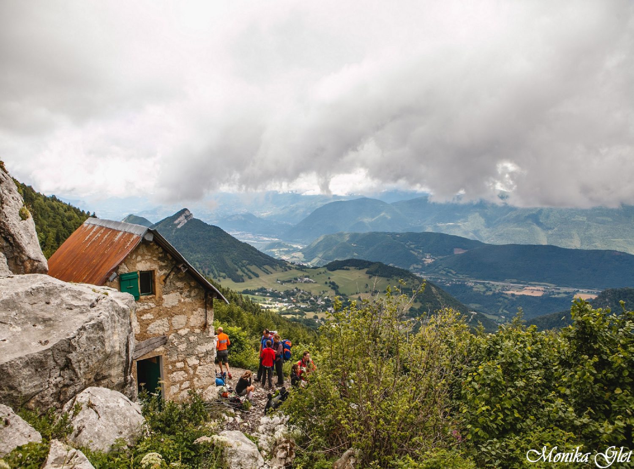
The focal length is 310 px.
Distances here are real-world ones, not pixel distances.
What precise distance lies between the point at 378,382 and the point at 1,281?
29.0 feet

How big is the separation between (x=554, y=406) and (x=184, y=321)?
11.4m

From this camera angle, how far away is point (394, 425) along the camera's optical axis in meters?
7.12

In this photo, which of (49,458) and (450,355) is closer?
(49,458)

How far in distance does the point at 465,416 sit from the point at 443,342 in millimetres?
1799

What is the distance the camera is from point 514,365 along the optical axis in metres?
8.09

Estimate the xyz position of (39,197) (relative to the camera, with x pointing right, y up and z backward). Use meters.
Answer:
(-45.22, 5.98, -50.69)

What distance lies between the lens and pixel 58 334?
6.39 m

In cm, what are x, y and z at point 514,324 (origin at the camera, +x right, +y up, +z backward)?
(877, -401, -1382)

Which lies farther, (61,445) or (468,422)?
(468,422)

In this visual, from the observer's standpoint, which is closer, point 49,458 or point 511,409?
point 49,458

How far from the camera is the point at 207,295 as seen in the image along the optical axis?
1252 centimetres

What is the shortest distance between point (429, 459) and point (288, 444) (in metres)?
3.95

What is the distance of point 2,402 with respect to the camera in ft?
18.3

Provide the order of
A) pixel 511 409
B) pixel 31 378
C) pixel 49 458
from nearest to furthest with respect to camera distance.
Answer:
pixel 49 458 < pixel 31 378 < pixel 511 409

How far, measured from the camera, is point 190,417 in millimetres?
8852

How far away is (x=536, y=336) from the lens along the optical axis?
10.1m

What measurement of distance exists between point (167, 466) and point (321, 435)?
4.18 metres

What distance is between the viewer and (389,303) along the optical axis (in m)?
8.33

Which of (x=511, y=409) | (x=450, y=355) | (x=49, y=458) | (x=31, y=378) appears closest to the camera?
(x=49, y=458)

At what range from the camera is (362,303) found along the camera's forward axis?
871 cm

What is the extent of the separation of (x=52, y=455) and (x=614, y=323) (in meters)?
11.1

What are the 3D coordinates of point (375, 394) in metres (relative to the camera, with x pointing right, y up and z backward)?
(1.47, -4.02, -7.80)
